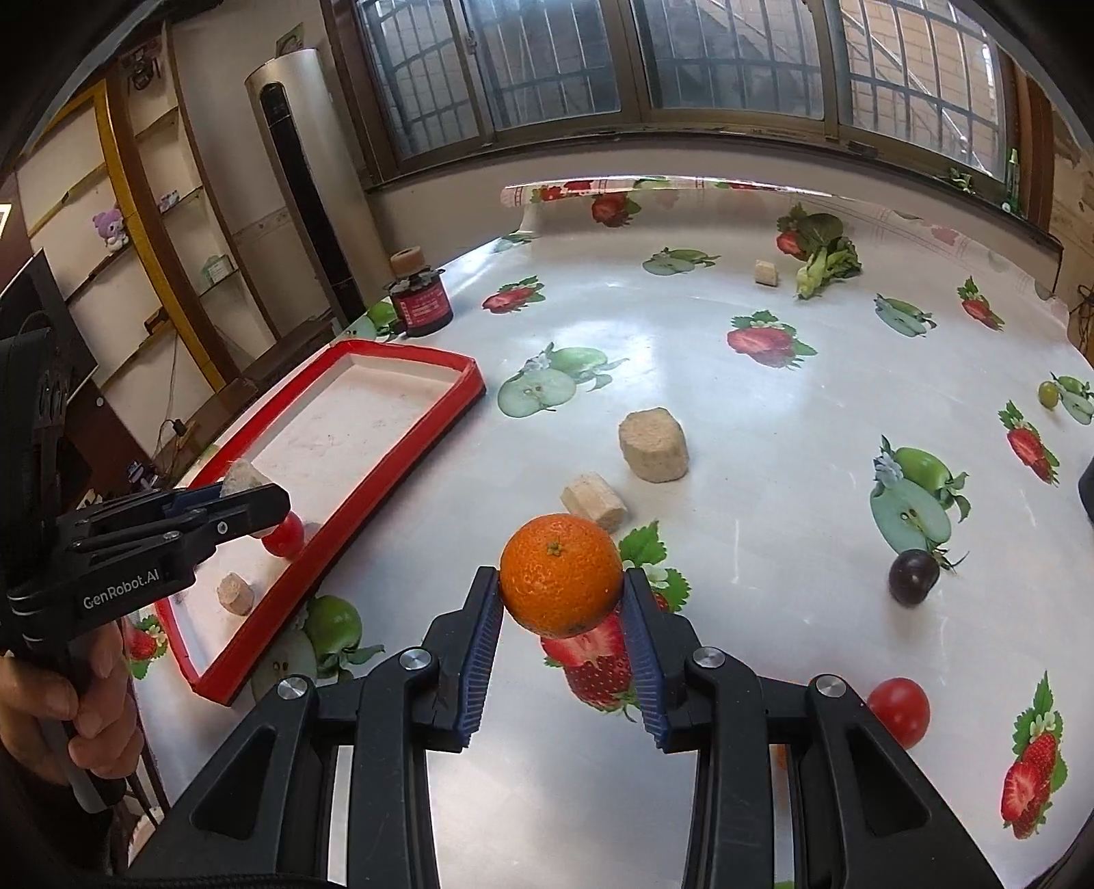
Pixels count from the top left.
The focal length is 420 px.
- Does a 3 inches opening suffice to grasp the small orange mandarin near (560, 572) across its width?
(A) No
(B) Yes
- B
- What depth does the camera see the dark purple round plum near (913, 572) at?
(A) 6 inches
(B) 8 inches
(C) 3 inches
(D) 4 inches
- A
- What is the direct line distance between the dark purple round plum near (913, 572) and the tray near (351, 424)?
(A) 16 inches
(B) 8 inches
- A
- Which one is farther, camera-wise: the tray near (351, 424) or the small orange mandarin near (560, 572)?
(A) the tray
(B) the small orange mandarin
- A
